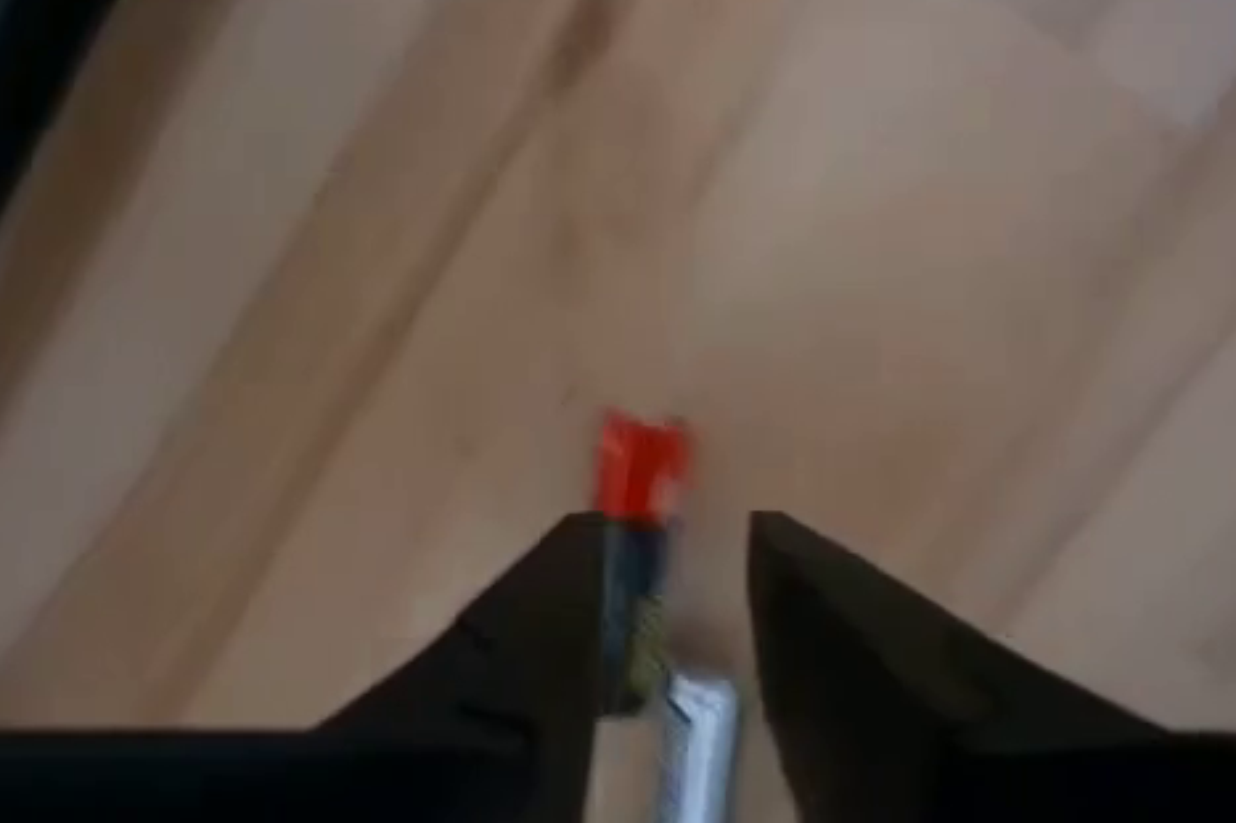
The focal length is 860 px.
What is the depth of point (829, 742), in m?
0.08
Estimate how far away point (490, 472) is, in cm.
14.5
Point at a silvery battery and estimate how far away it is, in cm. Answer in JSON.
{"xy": [702, 702], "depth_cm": 14.1}
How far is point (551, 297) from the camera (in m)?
0.14
